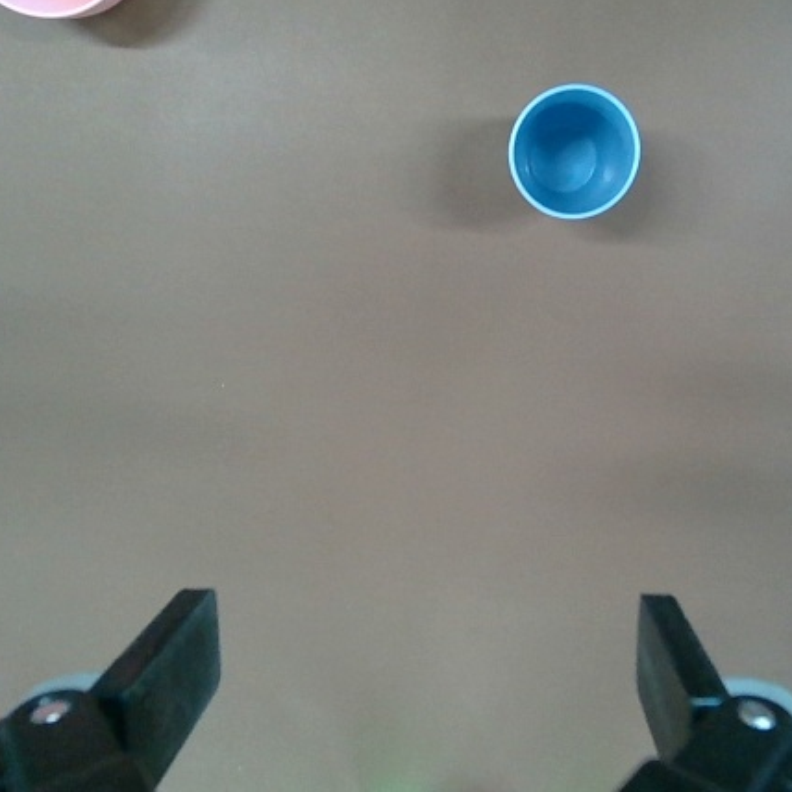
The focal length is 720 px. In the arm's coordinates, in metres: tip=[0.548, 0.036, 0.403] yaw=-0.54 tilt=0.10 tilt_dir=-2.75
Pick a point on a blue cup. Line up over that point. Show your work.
Blue cup: pixel (574, 139)
Where the gripper would land: (493, 326)
Gap right in the picture: about 0.062 m
Gap up in the picture: about 0.140 m
Picture right, in the arm's axes = (cos(yaw), sin(yaw)) = (cos(-0.54), sin(-0.54)) = (0.858, -0.514)
Picture up, in the arm's axes = (-sin(yaw), cos(yaw)) = (0.514, 0.858)
Move = gap right * picture right + gap up * picture up = 0.062 * (0.858, -0.514) + 0.140 * (0.514, 0.858) = (0.125, 0.088) m
New position = tip + move = (0.548, 0.036) + (0.125, 0.088) = (0.673, 0.124) m
Distance to move = sqrt(0.125^2 + 0.088^2) = 0.153 m
Lined up before moving (within 0.02 m)? 0.153 >= 0.02, so no
